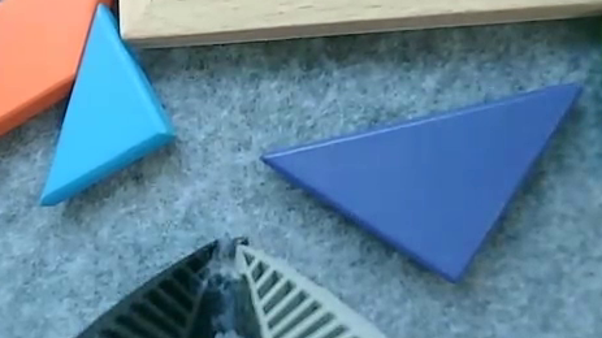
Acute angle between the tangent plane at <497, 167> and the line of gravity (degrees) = 89
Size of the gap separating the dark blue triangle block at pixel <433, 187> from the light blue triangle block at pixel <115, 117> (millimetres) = 21
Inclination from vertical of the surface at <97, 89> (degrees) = 89
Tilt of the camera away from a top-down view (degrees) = 6
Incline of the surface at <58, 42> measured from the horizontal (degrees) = 1
